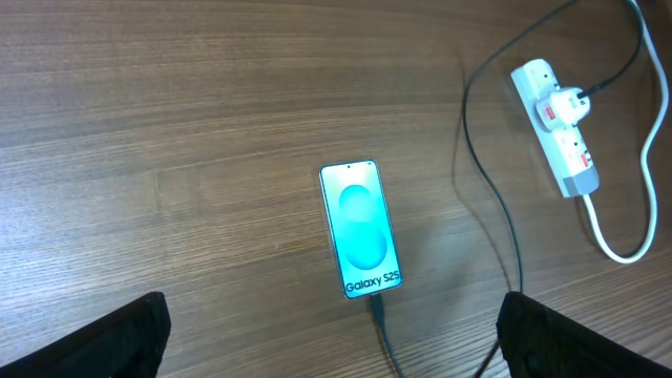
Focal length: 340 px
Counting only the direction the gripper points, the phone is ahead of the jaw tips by 25.2 cm.
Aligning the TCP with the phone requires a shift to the right.
